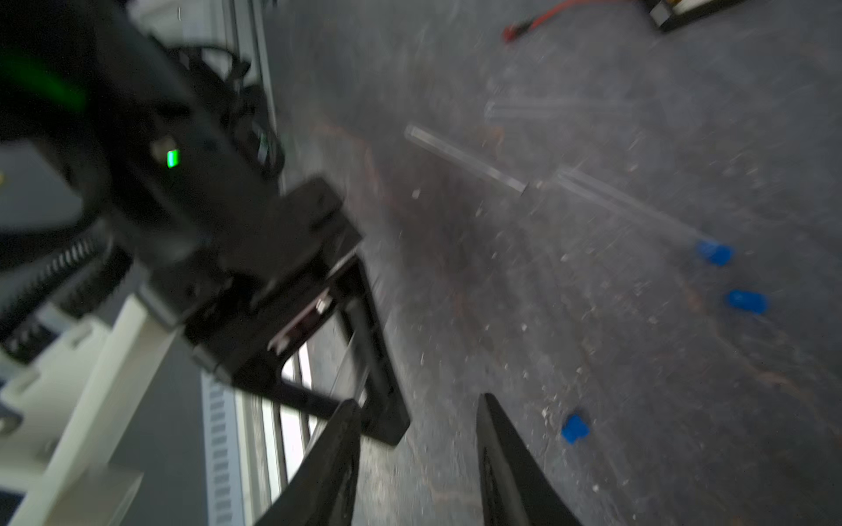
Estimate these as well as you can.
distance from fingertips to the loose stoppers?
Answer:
13.0 in
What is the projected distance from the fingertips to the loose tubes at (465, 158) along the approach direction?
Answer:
11.1 in
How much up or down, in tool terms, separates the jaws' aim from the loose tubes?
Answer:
1.2 in up
